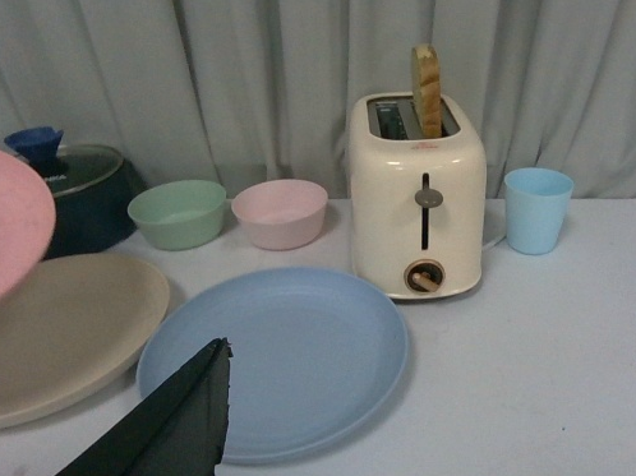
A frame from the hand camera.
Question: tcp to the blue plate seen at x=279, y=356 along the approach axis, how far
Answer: 0.26 m from the fingertips.

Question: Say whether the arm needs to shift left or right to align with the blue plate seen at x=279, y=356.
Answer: Should be left.

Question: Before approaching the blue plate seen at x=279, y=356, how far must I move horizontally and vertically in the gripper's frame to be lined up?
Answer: It's 0.09 m left and 0.26 m down.

